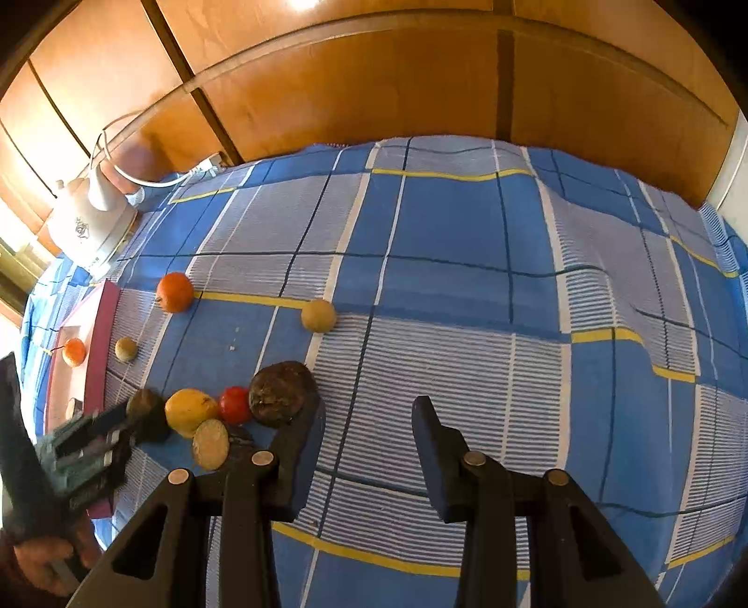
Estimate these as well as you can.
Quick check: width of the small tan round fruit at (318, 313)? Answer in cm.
That'd be about 2.4 cm.

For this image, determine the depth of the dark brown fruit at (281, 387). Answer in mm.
Approximately 162 mm.

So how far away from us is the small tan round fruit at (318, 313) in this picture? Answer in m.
It's 0.190 m away.

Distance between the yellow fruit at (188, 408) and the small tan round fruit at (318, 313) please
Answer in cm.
It comes to 11.5 cm.

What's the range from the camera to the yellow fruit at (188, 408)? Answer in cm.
Depth: 16.6 cm.

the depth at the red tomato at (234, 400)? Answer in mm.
Its depth is about 168 mm.

